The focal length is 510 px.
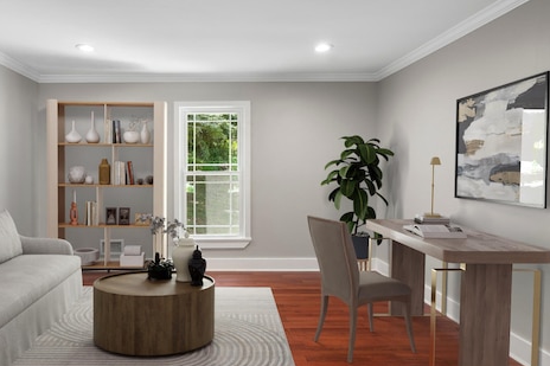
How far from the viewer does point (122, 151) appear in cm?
616

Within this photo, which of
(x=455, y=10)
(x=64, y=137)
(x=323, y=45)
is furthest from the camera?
(x=64, y=137)

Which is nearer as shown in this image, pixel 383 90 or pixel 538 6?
pixel 538 6

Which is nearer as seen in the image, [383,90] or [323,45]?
[323,45]

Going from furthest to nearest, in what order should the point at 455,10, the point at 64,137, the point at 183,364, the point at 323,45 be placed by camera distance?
the point at 64,137 → the point at 323,45 → the point at 455,10 → the point at 183,364

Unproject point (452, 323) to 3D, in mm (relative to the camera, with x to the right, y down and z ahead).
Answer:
(1474, 1180, 4334)

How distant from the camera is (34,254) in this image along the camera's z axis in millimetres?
4616

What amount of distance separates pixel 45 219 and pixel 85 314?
2.33 meters

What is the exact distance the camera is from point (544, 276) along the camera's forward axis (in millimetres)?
3298

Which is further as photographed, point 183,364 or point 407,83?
point 407,83

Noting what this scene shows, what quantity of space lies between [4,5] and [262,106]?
10.9 ft

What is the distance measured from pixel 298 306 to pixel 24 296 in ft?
7.87

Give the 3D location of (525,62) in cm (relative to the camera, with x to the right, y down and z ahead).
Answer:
(166, -80, 349)

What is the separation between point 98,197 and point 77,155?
656 millimetres

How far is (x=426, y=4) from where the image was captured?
146 inches

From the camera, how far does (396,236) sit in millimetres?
3834

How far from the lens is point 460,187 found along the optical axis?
14.0 ft

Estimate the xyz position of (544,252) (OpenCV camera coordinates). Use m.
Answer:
(1.55, 0.40, 3.03)

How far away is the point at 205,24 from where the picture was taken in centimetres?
410

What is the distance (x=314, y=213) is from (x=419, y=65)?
220cm

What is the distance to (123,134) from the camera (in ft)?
19.5

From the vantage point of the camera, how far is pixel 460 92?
433cm

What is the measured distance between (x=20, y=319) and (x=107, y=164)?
9.31ft
